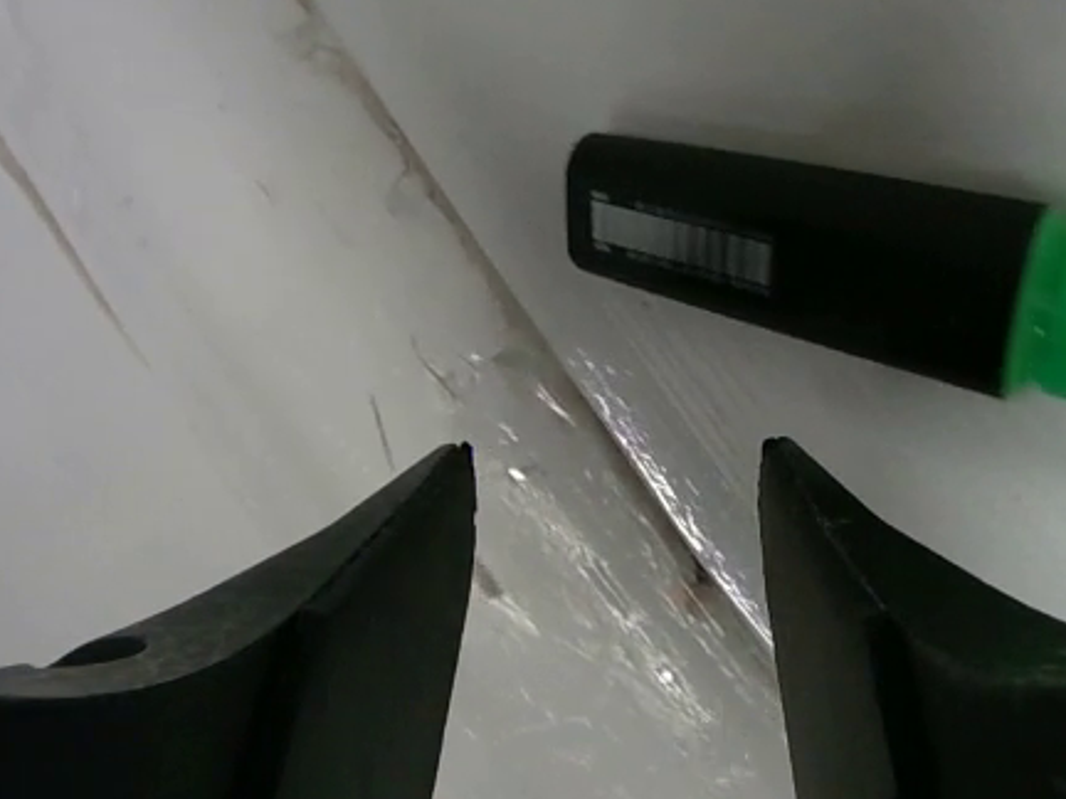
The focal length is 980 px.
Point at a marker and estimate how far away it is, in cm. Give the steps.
Position in the image: (1000, 297)
Edges: (933, 375), (978, 193)
Apparent size = sqrt((978 - 933)**2 + (375 - 193)**2) = 187 px
True size ~ 2.5 cm
Depth = focal length * true size / apparent size = 980 * 2.5 / 187 = 13.1 cm
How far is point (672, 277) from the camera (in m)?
0.152
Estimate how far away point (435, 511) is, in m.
0.121
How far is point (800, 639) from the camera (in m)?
0.105
